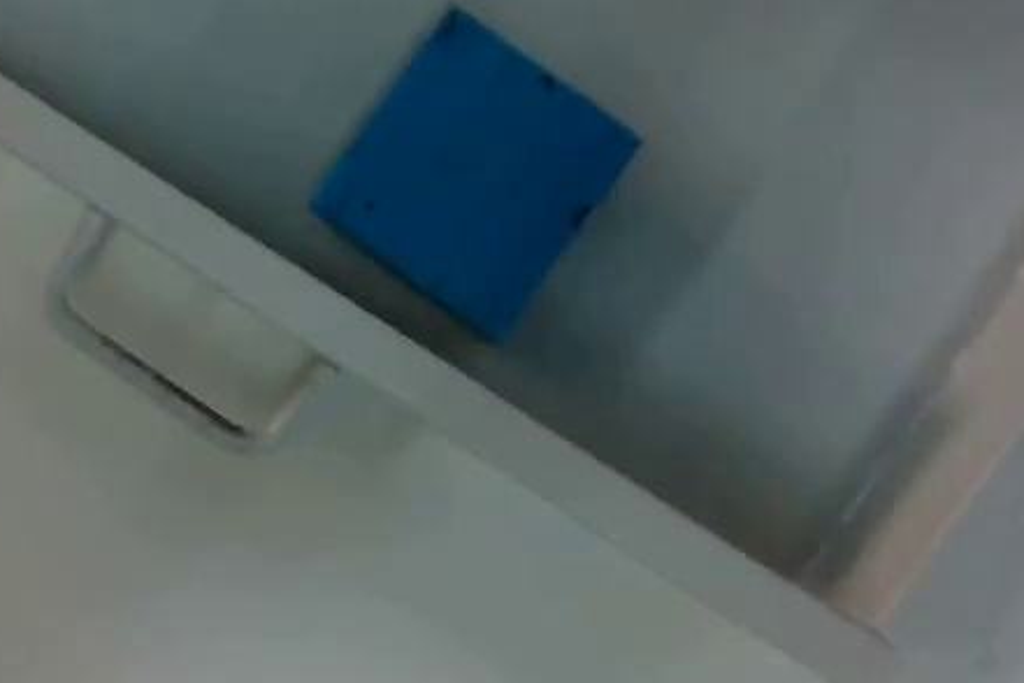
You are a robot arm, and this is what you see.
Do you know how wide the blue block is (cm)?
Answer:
4.8
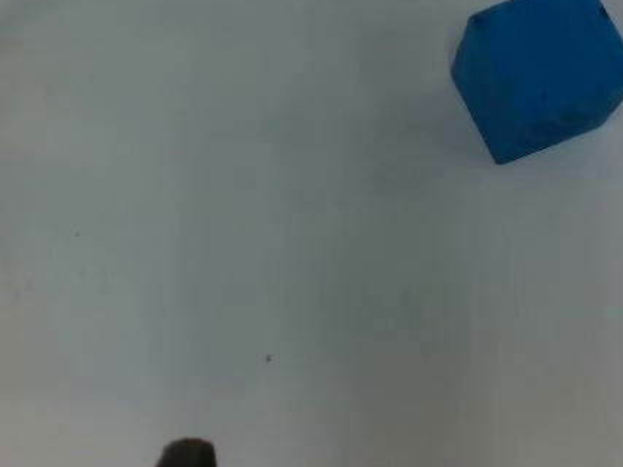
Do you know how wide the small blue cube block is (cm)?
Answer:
6.5
